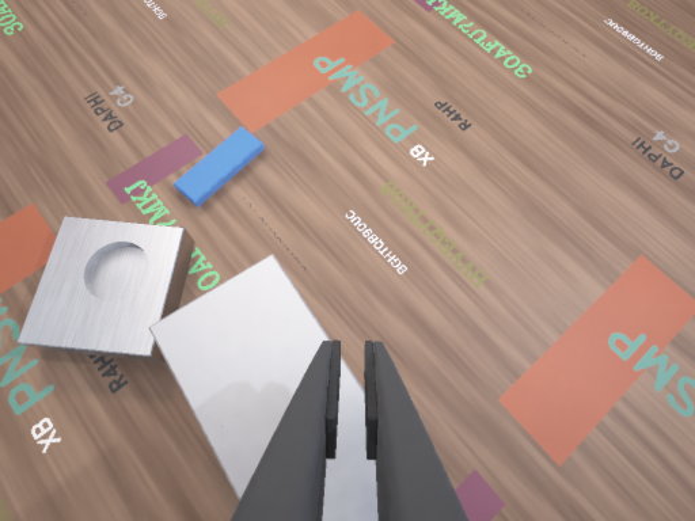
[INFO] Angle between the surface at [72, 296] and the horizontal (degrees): 0
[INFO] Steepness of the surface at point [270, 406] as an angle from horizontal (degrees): 0
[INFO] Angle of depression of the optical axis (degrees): 69
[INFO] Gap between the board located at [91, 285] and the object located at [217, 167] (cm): 2.0
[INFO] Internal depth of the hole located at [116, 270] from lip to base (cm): 0.6
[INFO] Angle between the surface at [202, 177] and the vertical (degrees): 90
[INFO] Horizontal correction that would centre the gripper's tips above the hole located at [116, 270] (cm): 11.7
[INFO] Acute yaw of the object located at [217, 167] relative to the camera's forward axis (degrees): 37
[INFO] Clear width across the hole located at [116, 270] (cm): 2.9
